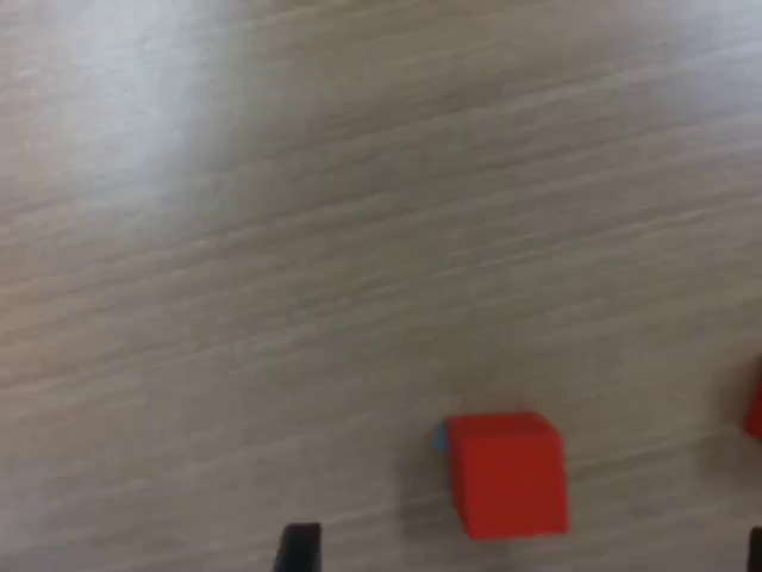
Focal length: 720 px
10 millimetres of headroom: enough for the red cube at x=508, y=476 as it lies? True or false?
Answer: false
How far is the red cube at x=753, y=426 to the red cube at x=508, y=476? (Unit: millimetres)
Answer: 76 millimetres
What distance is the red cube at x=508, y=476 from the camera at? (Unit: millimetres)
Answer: 181 millimetres
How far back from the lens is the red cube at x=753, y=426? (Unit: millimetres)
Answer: 205 millimetres
